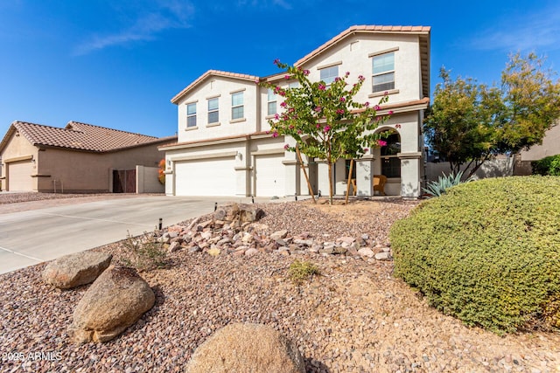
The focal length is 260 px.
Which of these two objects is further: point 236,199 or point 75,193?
point 75,193

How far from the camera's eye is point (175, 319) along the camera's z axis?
2.92 metres

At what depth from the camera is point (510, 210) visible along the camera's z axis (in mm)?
2982

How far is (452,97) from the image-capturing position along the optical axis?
40.7 feet

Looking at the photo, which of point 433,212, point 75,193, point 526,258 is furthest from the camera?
point 75,193

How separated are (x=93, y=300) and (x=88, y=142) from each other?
21.4 metres

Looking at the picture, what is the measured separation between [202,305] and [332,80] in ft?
37.1

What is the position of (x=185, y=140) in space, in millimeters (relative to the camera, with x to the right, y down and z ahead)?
(-6039, -2977, 16656)

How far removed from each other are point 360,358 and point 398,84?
423 inches

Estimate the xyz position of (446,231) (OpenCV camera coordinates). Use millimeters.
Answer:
(1969, 527, 3064)

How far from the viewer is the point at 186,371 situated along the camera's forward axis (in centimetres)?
176

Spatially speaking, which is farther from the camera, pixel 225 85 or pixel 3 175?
pixel 3 175

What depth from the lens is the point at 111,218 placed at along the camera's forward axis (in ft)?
26.0

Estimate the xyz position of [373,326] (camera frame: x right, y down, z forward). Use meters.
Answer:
(0.95, 1.43, 2.66)

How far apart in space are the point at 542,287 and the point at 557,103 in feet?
48.1

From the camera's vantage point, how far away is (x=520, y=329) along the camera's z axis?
8.09 ft

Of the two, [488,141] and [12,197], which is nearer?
[488,141]

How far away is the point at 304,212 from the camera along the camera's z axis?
686 cm

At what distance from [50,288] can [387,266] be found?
4.83 metres

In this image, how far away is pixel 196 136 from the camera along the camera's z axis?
53.1 ft

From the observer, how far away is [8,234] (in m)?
6.49

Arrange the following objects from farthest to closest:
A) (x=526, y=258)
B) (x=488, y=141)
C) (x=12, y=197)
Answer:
(x=12, y=197) → (x=488, y=141) → (x=526, y=258)

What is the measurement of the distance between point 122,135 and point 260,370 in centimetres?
2584
